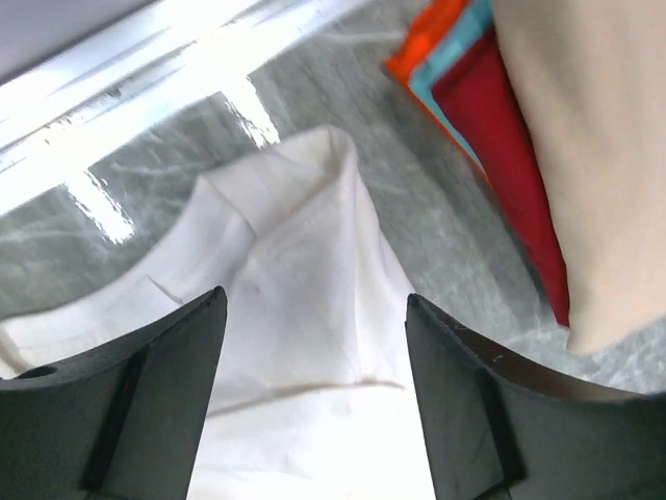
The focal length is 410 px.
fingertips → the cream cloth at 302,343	110 mm.
